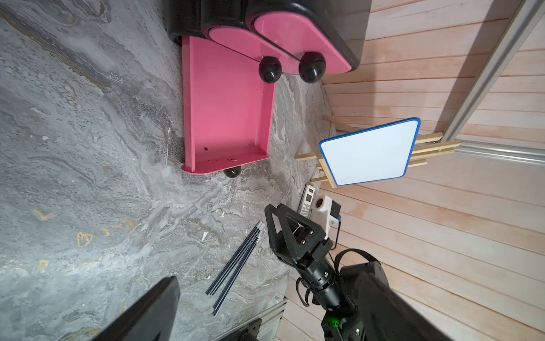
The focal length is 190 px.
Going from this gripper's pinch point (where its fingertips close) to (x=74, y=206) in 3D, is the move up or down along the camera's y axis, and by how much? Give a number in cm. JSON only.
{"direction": "up", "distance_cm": 2.0}

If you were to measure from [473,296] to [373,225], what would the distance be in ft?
1.01

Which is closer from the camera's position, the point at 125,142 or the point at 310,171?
the point at 125,142

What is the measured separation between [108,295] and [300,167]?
19.84 inches

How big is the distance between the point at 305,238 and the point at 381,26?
47.0cm

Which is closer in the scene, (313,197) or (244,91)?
(244,91)

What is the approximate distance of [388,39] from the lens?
0.45m

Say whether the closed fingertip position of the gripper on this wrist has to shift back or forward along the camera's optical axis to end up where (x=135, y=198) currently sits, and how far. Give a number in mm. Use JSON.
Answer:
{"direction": "forward", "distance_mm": 142}

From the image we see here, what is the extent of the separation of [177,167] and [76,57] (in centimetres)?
14.2

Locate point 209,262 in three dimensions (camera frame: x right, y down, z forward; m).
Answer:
(-0.112, 0.159, 0.368)

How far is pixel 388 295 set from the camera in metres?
0.07

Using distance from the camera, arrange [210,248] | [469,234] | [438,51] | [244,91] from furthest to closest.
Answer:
[469,234] → [438,51] → [210,248] → [244,91]

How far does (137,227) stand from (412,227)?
812 mm

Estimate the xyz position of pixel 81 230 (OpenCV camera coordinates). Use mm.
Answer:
(-197, 55, 201)

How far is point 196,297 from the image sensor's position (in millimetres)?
359

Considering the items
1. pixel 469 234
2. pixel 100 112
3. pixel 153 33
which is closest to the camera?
pixel 100 112

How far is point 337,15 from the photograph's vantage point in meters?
0.16

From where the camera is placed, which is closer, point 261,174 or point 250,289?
point 261,174

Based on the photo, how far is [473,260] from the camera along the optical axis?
0.58m

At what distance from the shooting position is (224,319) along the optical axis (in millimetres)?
451

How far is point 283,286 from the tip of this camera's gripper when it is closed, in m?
0.72

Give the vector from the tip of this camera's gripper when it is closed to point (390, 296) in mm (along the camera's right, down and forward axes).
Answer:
(48, -6, -20)

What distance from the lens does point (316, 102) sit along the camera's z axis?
0.60 meters

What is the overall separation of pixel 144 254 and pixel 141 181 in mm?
98

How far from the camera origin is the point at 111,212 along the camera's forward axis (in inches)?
8.67

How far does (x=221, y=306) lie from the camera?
16.92 inches

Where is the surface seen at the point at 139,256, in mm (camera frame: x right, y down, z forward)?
(-172, 104, 257)
